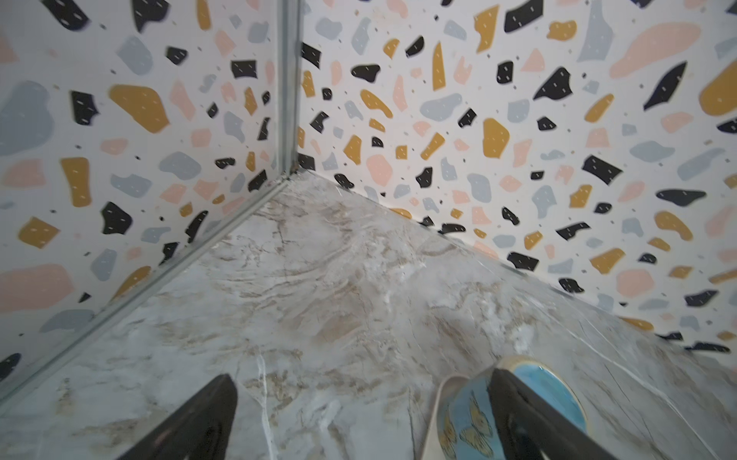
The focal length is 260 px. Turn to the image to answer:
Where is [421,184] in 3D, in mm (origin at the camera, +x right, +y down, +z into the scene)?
(110, -98, 499)

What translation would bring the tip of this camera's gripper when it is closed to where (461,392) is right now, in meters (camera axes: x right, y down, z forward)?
(0.097, 0.093, 0.164)

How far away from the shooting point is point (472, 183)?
0.462 metres

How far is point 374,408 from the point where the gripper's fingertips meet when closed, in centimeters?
22.4

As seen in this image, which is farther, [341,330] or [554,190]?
[554,190]

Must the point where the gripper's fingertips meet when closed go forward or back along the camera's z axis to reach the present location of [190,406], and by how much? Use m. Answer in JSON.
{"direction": "back", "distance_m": 0.019}

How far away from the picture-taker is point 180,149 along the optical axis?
1.133ft

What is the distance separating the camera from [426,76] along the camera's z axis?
0.396 m

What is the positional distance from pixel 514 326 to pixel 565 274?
7.38 inches

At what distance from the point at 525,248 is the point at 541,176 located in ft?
0.449

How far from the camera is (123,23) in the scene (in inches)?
9.71

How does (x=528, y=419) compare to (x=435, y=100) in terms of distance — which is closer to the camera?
(x=528, y=419)

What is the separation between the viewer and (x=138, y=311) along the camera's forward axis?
0.960ft

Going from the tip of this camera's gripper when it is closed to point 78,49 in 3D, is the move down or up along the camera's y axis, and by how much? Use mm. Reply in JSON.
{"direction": "up", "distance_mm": 207}

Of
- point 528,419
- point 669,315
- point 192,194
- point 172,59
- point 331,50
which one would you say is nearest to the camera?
point 528,419

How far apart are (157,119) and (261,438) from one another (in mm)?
348

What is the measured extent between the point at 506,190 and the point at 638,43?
0.213m

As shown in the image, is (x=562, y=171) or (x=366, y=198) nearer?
(x=562, y=171)

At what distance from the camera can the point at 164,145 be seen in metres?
0.323

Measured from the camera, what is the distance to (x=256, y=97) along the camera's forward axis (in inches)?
16.83

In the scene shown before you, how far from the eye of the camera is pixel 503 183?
0.444 metres

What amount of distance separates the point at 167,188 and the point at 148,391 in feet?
0.765

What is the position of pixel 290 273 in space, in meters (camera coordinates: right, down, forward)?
(-0.106, 0.045, 0.373)

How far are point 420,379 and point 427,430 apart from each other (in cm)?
4.9

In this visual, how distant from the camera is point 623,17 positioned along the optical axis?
296 mm

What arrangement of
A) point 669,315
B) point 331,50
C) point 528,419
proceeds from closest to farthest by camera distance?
point 528,419 → point 331,50 → point 669,315

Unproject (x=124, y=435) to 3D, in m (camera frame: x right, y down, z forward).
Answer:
(-0.210, 0.160, 0.225)
